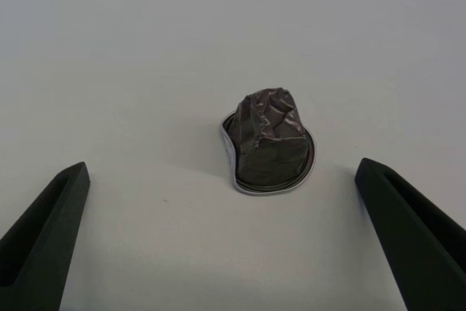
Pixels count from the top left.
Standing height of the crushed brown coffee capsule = 30 mm
